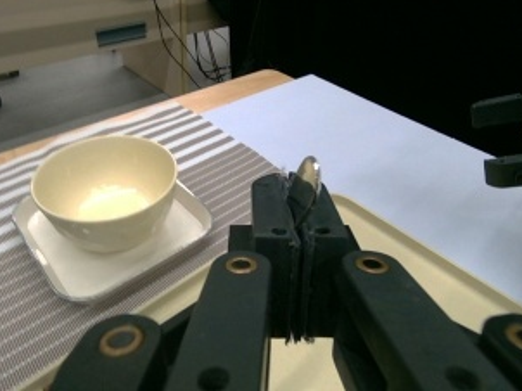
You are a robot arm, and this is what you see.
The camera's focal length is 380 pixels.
Which side edge of the frame is the small square white plate at x=83, y=274 farthest from: right or left?
=> Right
With the camera held level facing south, which way from centre lies the small square white plate at x=83, y=274, west or east?
=> East
